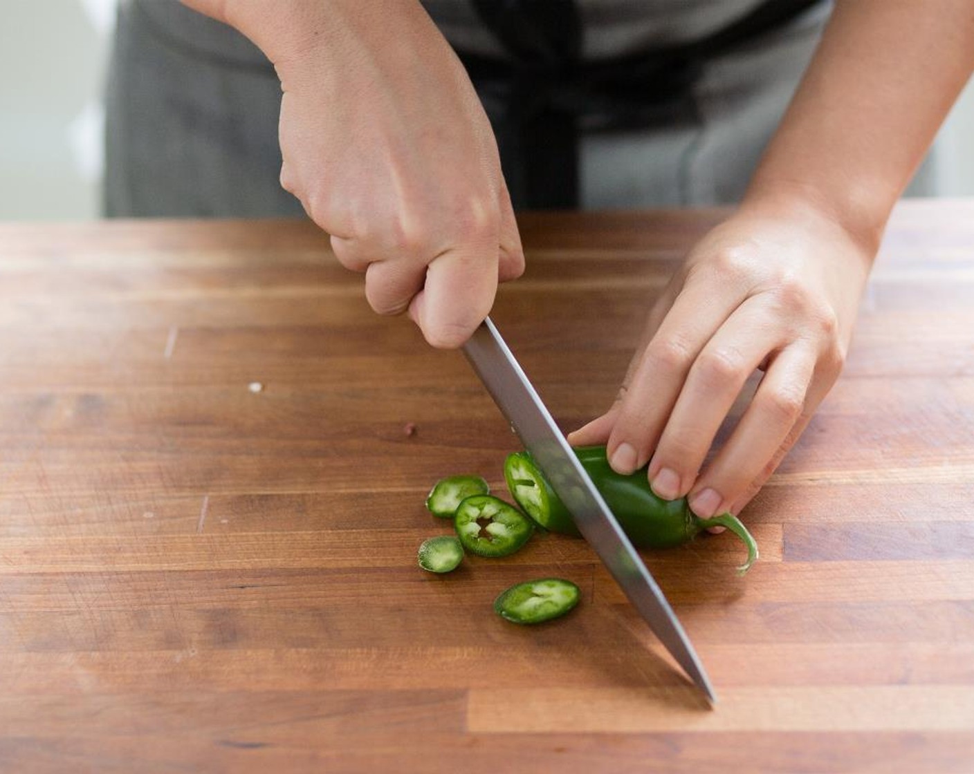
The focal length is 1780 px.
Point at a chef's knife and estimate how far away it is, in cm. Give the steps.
Position in the image: (577, 493)
Endpoints: (475, 332), (715, 700)
Span in pixels = √((715 - 475)² + (700 - 332)²) = 439 px
Physical span ≈ 16.7 cm
Depth = focal length · physical span / span in pixels = 1780 · 16.7 / 439 = 67.7 cm
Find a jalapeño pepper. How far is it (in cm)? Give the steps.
Position in the image: (622, 502)
Endpoints: (505, 473), (756, 543)
Span in pixels = √((756 - 505)² + (543 - 473)²) = 261 px
Physical span ≈ 10.3 cm
Depth = focal length · physical span / span in pixels = 1780 · 10.3 / 261 = 70.2 cm
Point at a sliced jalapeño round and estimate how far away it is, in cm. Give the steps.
Position in the image: (537, 600)
Endpoints: (494, 609), (577, 593)
Span in pixels = √((577 - 494)² + (609 - 593)²) = 85 px
Physical span ≈ 3.3 cm
Depth = focal length · physical span / span in pixels = 1780 · 3.3 / 85 = 69.1 cm
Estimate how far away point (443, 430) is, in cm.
77.9
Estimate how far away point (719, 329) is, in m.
0.70
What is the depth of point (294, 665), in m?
0.67
